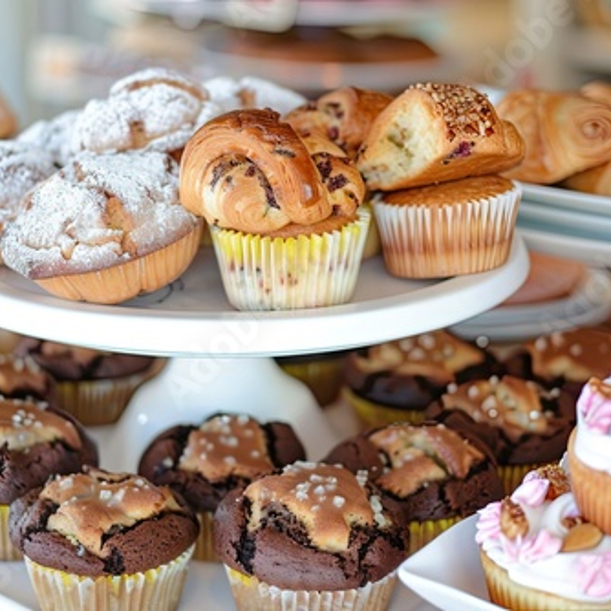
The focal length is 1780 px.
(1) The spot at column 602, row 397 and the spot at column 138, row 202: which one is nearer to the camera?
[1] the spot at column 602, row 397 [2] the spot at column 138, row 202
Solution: 1
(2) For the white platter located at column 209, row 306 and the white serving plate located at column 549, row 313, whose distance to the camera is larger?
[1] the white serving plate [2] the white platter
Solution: 1
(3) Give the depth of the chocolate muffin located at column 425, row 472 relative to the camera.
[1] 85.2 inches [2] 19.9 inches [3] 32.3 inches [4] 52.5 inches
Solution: 3
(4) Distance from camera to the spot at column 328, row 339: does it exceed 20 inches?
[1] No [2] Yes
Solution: 2
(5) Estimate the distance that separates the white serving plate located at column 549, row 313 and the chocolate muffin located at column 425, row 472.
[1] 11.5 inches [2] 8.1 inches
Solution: 1
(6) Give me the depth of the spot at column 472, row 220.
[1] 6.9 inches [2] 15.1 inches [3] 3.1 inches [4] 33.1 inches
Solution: 4
